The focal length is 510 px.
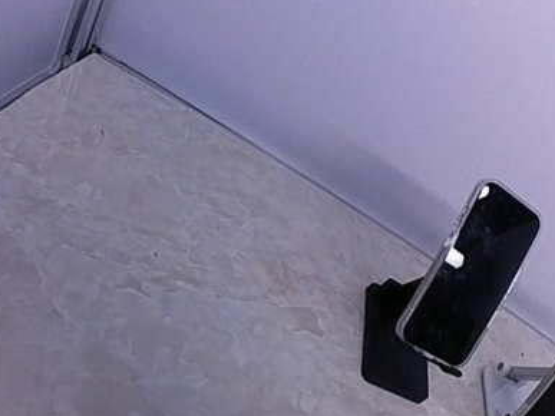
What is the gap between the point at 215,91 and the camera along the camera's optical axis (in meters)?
0.580

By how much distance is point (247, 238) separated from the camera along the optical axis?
0.458 meters

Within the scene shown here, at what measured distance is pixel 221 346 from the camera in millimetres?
362

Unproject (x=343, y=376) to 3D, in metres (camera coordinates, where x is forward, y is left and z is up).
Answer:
(0.399, -0.055, -0.138)

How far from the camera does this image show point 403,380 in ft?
1.375

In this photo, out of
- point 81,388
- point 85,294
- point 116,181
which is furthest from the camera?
point 116,181

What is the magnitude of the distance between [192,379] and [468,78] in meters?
0.402

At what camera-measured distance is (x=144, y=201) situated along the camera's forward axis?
42.5 centimetres

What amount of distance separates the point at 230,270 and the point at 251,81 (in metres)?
0.243

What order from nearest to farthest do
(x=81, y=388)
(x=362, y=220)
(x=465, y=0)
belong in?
(x=81, y=388) < (x=465, y=0) < (x=362, y=220)

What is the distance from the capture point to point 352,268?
0.503 m

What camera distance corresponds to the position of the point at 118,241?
38.1 centimetres

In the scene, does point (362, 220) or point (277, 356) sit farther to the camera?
point (362, 220)

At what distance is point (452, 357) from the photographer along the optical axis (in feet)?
1.281

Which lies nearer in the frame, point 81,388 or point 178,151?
point 81,388

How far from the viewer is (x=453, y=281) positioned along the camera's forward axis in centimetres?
38.3

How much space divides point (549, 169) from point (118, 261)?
470 mm

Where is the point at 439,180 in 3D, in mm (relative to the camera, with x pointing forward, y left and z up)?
(571, -189, 34)

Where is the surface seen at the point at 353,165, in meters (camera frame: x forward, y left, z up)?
(0.589, -0.089, 0.050)

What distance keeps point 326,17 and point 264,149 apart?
177 millimetres

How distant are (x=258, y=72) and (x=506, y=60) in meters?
0.270

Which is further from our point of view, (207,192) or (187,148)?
(187,148)

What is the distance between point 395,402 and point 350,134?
299mm
